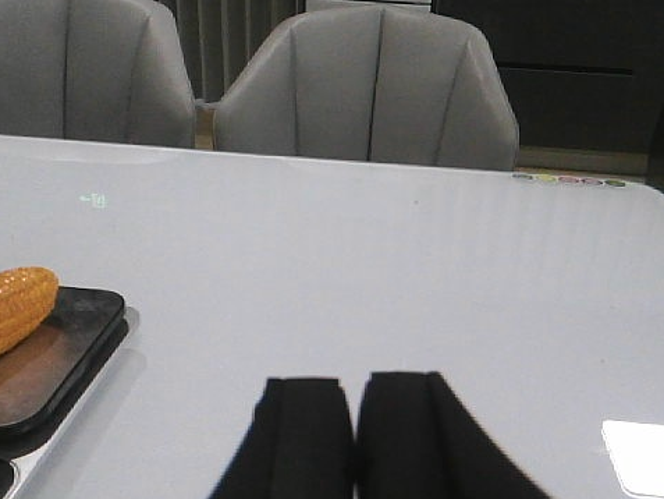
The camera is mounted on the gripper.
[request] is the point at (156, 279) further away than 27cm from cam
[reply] yep
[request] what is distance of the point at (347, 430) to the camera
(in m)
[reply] 0.109m
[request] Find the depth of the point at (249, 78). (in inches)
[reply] 43.0in
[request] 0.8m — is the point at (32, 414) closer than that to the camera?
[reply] yep
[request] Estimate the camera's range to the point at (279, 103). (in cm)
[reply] 111.4cm
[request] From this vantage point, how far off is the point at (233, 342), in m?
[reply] 0.482m
